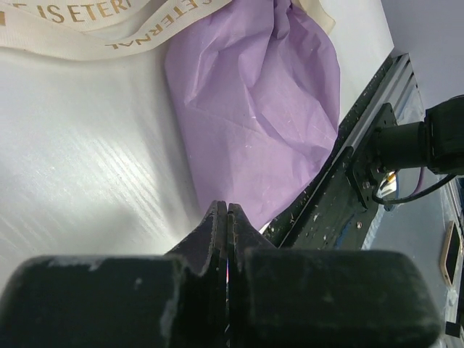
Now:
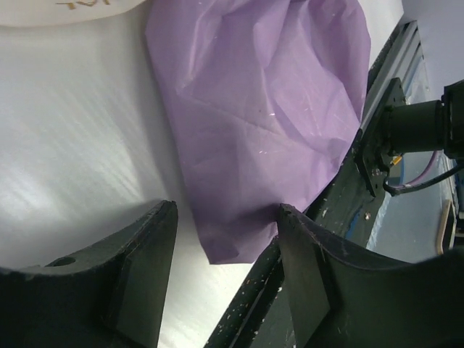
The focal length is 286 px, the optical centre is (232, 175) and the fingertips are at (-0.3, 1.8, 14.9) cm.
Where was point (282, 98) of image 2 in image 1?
[268, 112]
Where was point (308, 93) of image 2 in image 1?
[290, 108]
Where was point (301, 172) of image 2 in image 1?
[283, 166]
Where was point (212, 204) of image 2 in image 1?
[210, 189]
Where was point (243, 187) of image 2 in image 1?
[234, 176]
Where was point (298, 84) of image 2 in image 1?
[281, 101]
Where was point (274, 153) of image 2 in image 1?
[258, 147]
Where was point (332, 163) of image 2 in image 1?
[314, 165]
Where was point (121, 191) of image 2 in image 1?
[142, 179]
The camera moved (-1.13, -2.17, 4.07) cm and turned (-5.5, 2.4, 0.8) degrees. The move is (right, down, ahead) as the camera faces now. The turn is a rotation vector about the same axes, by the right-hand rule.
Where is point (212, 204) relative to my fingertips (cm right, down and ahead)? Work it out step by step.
In image 1: (210, 189)
Lens distortion: small
Without the rotation = (210, 189) rotated by (5.5, -2.4, -0.8) degrees = (198, 162)
Parallax in y = 162 - 204 = -42 px
Pixels from centre = 162 - 175 = -13 px
Depth = (focal length * move down - pixels from centre * move ahead) / parallax = (286 * (-2.17) - (-13) * 4.07) / (-42) = (-620.62 - (-52.91)) / (-42) = -567.71 / (-42) = 13.5 cm
Right of the camera = (x - centre x) * depth / focal length = (212 - 232) * 13.5 / 286 = -0.9 cm
Down from the camera = (y - centre y) * depth / focal length = (204 - 175) * 13.5 / 286 = 1.4 cm
From the fingertips = (right, down, depth) - fingertips = (-0.9, 1.4, 13.5) - (-0.3, 1.8, 14.9) = (-0.6, -0.4, -1.4) cm
Between the fingers? maybe
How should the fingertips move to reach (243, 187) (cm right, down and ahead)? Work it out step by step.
In image 1: (234, 176)
Lens distortion: small
Without the rotation = (234, 176) rotated by (5.5, -2.4, -0.8) degrees = (222, 149)
Parallax in y = 149 - 187 = -38 px
Pixels from centre = 149 - 175 = -26 px
Depth = (focal length * move down - pixels from centre * move ahead) / parallax = (286 * (-2.17) - (-26) * 4.07) / (-38) = (-620.62 - (-105.82)) / (-38) = -514.8 / (-38) = 13.5 cm
Right of the camera = (x - centre x) * depth / focal length = (243 - 232) * 13.5 / 286 = 0.5 cm
Down from the camera = (y - centre y) * depth / focal length = (187 - 175) * 13.5 / 286 = 0.6 cm
From the fingertips = (right, down, depth) - fingertips = (0.5, 0.6, 13.5) - (-0.3, 1.8, 14.9) = (0.8, -1.2, -1.4) cm
Between the fingers? no
